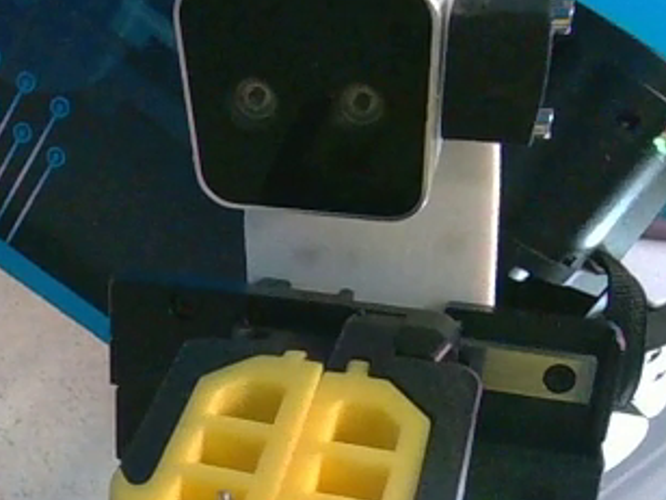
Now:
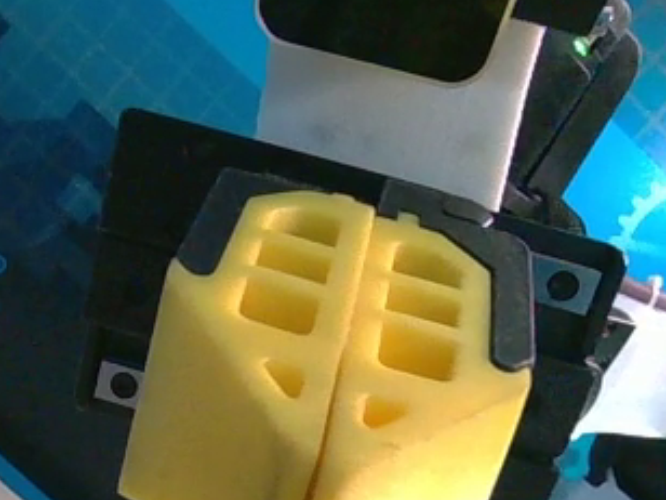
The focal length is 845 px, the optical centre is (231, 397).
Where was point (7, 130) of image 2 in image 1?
out of view
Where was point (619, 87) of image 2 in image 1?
moved
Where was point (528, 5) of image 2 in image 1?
moved
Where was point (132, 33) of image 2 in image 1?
out of view
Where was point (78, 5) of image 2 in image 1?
out of view
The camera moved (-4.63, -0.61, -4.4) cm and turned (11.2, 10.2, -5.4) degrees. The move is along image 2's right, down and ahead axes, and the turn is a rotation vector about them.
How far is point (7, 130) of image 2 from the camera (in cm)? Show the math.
Same point in image 1: out of view, so can't triangulate
Estimated depth ≈ 76.7 cm
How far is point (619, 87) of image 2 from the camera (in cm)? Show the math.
Same point in image 1: it moved, so can't triangulate
Estimated depth ≈ 23.7 cm
